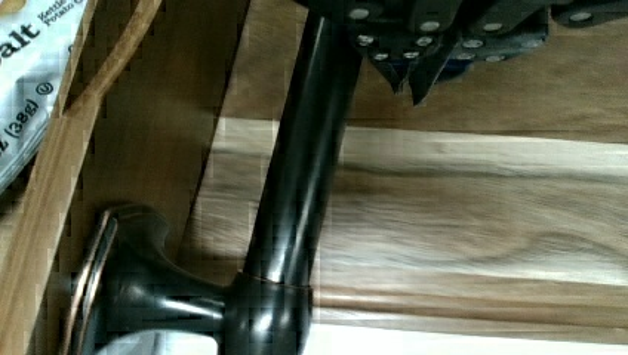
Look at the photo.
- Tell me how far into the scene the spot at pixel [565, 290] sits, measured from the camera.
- 20.4 cm.
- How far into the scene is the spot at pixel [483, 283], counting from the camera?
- The camera is 20.6 cm from the spot at pixel [483, 283].
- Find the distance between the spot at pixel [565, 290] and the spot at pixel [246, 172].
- It's about 15.3 cm.
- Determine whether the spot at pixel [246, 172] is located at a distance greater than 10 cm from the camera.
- Yes
